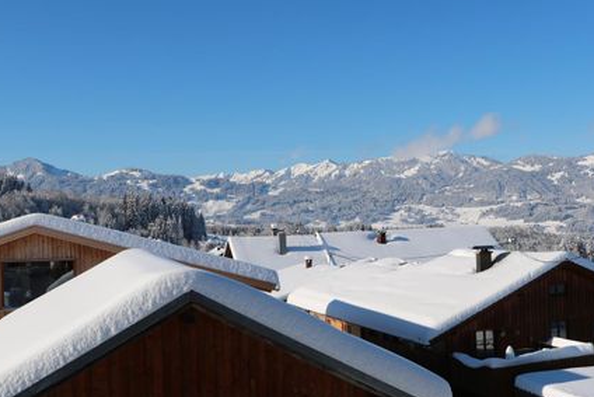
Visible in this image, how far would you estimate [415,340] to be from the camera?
2608 cm

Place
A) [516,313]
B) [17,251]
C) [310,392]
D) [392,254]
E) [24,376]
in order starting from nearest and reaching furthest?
[24,376] → [310,392] → [17,251] → [516,313] → [392,254]

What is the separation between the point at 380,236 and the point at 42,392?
71.5 meters

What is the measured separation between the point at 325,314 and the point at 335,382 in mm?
27020

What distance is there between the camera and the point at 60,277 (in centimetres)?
2235

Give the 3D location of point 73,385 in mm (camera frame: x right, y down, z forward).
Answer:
(-2549, 2139, 8353)

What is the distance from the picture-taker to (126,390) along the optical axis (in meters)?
8.46

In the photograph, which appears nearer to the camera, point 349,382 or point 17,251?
point 349,382

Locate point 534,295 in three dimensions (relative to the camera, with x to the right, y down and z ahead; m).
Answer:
(9.84, 4.02, 28.15)

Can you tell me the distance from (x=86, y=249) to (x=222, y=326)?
14.8 metres

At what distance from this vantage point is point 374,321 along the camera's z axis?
30.0m

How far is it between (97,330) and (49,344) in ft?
1.80

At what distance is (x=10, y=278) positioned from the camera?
22.3 meters

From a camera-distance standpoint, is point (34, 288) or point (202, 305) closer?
point (202, 305)

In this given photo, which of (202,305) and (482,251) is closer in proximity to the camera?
(202,305)

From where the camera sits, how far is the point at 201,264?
22.3 meters

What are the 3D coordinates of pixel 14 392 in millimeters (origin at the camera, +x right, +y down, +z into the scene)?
(-2810, 1934, 7341)

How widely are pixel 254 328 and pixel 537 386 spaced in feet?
55.7

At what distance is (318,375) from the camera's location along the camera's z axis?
897 cm

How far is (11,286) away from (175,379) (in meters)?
15.5

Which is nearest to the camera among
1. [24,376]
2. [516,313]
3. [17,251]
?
[24,376]

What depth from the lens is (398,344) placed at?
29.9 metres

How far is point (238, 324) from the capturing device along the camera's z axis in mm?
8232
